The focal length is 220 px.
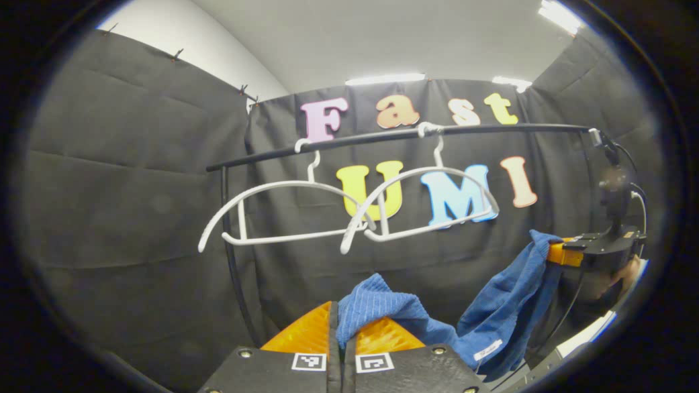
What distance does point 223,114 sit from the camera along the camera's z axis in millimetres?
1050

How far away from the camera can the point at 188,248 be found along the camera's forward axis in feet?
2.342

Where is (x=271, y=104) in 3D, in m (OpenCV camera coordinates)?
(-0.539, -0.722, 1.296)

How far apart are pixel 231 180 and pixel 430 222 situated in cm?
107.5

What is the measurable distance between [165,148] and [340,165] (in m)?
0.885

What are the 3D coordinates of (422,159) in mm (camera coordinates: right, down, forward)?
(367, -204, 1013)

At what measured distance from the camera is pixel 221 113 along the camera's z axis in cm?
103.0

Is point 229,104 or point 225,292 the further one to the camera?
point 229,104

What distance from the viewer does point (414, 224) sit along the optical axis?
999mm

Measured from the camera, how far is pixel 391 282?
91.1cm

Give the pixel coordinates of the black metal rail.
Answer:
(395, 137)

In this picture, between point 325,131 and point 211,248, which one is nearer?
point 211,248

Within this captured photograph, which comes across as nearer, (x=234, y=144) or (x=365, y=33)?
(x=234, y=144)

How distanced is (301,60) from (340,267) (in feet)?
8.930

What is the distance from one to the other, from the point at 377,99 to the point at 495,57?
220.7 cm

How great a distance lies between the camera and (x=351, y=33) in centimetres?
172.4

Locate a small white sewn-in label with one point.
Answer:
[488,349]

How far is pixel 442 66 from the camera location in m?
2.143

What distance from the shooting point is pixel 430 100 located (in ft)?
3.568
